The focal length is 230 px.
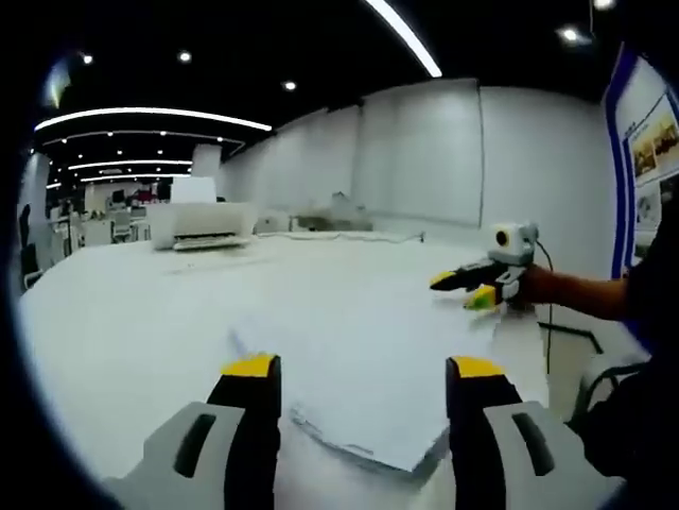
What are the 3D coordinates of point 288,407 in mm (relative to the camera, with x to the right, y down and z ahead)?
(-47, 102, 119)

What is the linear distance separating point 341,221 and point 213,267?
2.26 m

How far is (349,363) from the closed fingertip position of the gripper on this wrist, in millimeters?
71

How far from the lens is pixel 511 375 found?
0.496 feet

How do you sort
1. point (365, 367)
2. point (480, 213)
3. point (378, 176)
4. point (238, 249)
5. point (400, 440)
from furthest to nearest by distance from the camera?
point (378, 176) → point (480, 213) → point (238, 249) → point (365, 367) → point (400, 440)

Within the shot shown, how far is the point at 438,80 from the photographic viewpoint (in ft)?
6.75

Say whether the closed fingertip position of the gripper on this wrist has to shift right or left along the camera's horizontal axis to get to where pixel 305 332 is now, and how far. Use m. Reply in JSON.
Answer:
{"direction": "left", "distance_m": 0.055}

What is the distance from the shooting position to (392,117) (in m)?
2.53

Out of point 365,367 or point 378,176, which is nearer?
point 365,367

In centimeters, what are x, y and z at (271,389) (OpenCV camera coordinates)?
(-3.6, 5.6, 7.6)

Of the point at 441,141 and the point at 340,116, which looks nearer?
the point at 441,141

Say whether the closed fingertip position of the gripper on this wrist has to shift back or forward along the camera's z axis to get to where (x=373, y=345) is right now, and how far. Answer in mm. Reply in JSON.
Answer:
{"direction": "forward", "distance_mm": 88}

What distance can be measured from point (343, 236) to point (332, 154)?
93.53 inches

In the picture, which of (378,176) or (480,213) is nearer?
(480,213)

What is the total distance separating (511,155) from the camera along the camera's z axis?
67.29 inches

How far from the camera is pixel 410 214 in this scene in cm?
250.3

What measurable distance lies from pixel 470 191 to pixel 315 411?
2.40 metres

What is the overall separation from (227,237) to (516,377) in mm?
856

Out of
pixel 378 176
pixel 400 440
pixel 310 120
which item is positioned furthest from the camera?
pixel 310 120

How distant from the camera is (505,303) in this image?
0.34 m

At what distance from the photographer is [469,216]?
2.09m

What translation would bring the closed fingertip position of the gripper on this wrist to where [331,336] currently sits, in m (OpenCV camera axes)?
(-0.026, 0.035, 0.100)

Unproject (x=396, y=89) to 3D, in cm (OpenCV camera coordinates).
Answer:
(51.8, -228.3, 244.2)

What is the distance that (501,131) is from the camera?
5.684 feet

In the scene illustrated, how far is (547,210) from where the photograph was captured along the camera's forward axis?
5.035 feet

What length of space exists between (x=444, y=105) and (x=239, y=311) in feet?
9.38

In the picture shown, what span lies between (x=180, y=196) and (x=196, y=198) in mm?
80
